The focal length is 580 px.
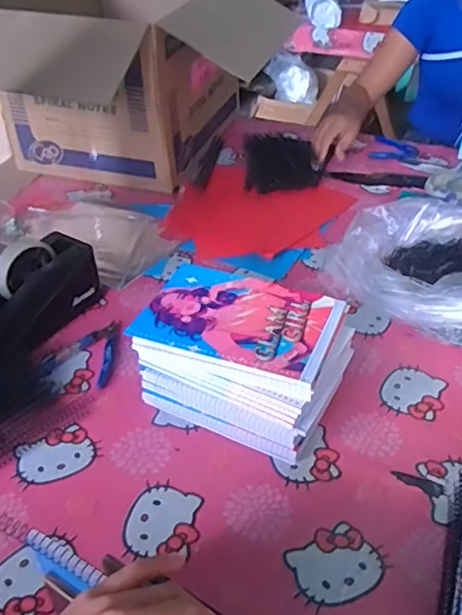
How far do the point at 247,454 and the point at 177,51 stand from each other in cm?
73.4

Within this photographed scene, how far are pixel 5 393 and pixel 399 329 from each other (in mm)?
519

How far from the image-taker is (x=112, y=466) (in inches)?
24.80

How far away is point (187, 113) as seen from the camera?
1143 mm

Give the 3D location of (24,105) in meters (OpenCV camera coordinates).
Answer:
(-0.381, -0.371, 1.089)

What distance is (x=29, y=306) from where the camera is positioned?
29.69 inches

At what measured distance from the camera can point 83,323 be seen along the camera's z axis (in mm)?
835

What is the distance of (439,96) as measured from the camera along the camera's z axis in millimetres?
1367

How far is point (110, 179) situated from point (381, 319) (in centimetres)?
61.9

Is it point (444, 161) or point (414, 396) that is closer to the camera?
point (414, 396)

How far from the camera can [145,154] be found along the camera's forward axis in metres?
1.09

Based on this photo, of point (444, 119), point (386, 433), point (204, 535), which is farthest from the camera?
point (444, 119)

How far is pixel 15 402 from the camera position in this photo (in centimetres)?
69.1

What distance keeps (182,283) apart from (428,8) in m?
0.98

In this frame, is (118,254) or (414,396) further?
(118,254)

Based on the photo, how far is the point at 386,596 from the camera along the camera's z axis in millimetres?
509

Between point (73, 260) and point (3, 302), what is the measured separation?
0.11 meters

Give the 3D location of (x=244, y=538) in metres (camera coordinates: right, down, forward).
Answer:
(0.013, 0.227, 0.558)

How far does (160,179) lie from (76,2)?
1.903 ft

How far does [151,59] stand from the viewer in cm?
97.2

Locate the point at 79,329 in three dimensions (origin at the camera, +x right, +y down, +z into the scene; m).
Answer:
(-0.217, 0.033, 0.834)

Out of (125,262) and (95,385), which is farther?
(125,262)

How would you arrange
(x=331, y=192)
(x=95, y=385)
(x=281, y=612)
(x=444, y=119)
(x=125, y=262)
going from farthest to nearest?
(x=444, y=119)
(x=331, y=192)
(x=125, y=262)
(x=95, y=385)
(x=281, y=612)
